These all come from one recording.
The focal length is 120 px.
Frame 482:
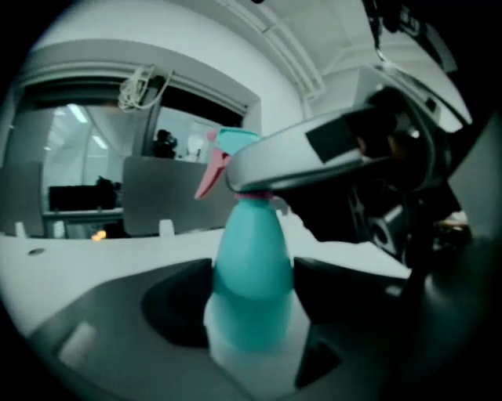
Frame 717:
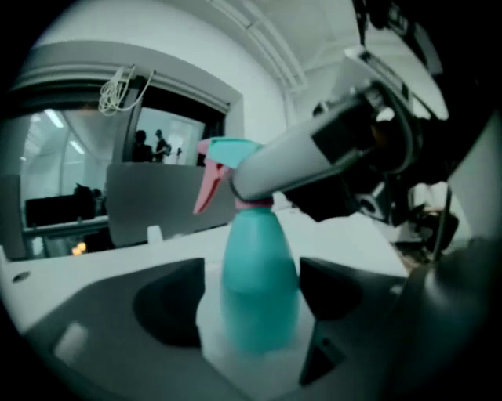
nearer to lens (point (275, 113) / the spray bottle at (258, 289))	The spray bottle at (258, 289).
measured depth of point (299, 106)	1731 millimeters.
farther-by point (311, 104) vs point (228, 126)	637 millimeters.
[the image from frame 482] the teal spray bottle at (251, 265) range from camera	51 millimeters.
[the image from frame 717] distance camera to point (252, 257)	78 millimeters.
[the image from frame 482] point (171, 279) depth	37 millimeters.
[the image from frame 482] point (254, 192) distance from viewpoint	89 millimeters.
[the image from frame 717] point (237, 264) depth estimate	73 millimeters.
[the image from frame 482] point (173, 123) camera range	819 millimeters.
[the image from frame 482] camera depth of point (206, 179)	119 millimeters.
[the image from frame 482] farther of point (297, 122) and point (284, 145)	Point (297, 122).
